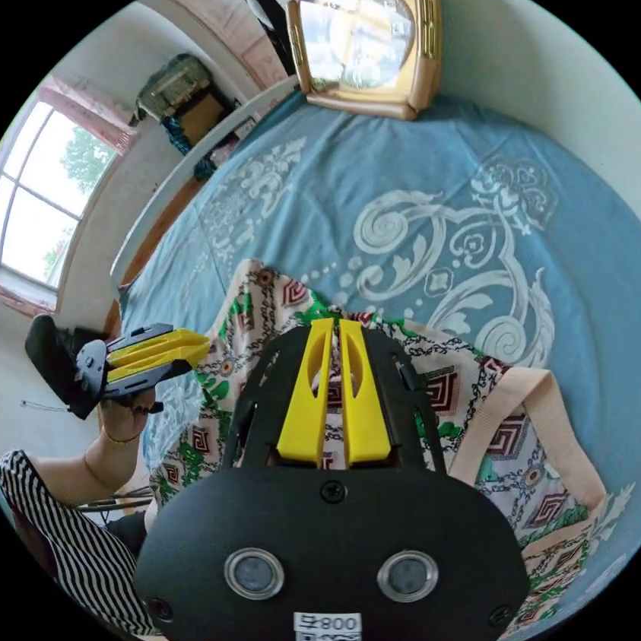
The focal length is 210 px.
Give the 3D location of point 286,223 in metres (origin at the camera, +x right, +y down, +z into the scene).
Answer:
(-0.054, -0.153, 0.315)

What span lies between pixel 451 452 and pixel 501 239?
0.738ft

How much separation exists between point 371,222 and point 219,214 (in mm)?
366

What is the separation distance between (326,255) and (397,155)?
0.661ft

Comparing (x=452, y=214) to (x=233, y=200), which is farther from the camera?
(x=233, y=200)

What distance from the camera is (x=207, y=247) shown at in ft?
1.34

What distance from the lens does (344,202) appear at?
10.84 inches

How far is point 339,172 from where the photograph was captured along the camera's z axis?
11.67 inches

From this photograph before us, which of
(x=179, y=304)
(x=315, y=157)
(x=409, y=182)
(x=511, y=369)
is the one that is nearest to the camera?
(x=511, y=369)

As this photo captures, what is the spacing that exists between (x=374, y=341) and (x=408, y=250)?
0.16 m

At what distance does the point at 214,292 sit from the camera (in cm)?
35.4

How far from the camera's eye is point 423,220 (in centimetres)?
21.8

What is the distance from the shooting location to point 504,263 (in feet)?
0.55

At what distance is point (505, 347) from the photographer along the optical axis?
153 millimetres

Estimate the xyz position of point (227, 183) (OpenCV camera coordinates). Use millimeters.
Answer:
(-242, -353, 461)

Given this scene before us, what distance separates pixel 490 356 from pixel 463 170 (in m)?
0.25

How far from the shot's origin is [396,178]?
0.25 m

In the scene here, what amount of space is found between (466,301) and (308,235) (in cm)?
21.8

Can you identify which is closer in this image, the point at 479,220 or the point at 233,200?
the point at 479,220

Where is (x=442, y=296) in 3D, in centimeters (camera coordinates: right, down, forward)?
(12.2, -2.5, 19.2)

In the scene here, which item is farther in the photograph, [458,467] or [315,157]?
[315,157]

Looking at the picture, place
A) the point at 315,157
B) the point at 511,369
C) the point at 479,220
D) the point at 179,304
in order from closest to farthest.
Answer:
the point at 511,369, the point at 479,220, the point at 315,157, the point at 179,304

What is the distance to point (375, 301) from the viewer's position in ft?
0.73
